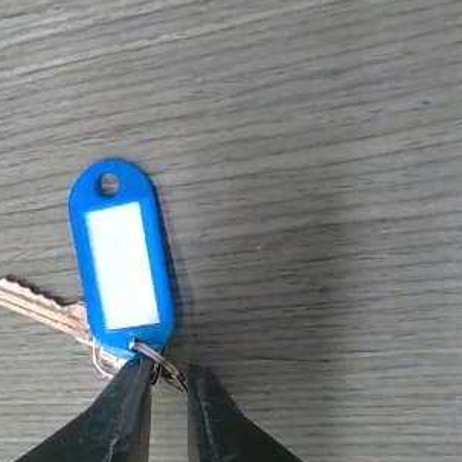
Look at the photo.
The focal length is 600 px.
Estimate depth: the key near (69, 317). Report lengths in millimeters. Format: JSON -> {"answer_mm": 159}
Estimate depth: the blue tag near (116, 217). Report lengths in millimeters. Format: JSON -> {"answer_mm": 144}
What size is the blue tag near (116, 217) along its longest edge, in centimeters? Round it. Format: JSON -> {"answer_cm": 4}
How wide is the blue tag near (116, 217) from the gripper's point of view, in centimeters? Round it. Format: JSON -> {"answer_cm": 2}
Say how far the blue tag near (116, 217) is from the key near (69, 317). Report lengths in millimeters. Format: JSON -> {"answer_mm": 32}
